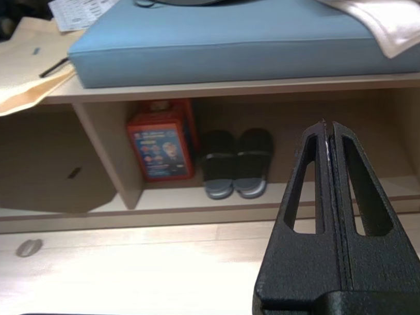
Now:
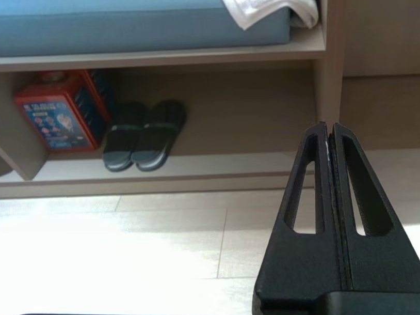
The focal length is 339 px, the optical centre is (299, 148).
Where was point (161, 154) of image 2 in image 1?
[262, 181]
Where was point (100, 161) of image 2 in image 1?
[200, 189]
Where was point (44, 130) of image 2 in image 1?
[146, 158]
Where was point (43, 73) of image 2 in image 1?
[150, 102]
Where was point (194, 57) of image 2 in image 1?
[335, 84]
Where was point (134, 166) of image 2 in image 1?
[236, 194]
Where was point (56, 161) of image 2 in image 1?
[153, 190]
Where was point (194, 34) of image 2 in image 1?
[337, 63]
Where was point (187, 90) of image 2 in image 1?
[268, 119]
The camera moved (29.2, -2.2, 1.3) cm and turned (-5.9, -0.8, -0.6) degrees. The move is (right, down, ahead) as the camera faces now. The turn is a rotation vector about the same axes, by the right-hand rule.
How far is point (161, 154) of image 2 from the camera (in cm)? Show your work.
In image 1: (262, 181)
Lens distortion: small
Corrected for the turn = (262, 181) rotated by (5.9, 0.8, 0.6) degrees = (267, 146)
Parallax in x = 267 − 161 = 106 px
Pixels from centre = 267 − 299 = -32 px
Depth = (focal length × move right − pixels from centre × move ahead) ÷ parallax = (339 × 29.2 − (-32) × 1.3) ÷ 106 = (9898.8 − (-41.6)) ÷ 106 = 9940.4 ÷ 106 = 93.8 cm
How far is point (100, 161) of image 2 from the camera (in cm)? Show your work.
In image 1: (200, 189)
Lens distortion: small
Corrected for the turn = (200, 189) rotated by (5.9, 0.8, 0.6) degrees = (206, 153)
Parallax in x = 206 − 100 = 106 px
Pixels from centre = 206 − 299 = -93 px
Depth = (focal length × move right − pixels from centre × move ahead) ÷ parallax = (339 × 29.2 − (-93) × 1.3) ÷ 106 = (9898.8 − (-120.9)) ÷ 106 = 10019.7 ÷ 106 = 94.5 cm
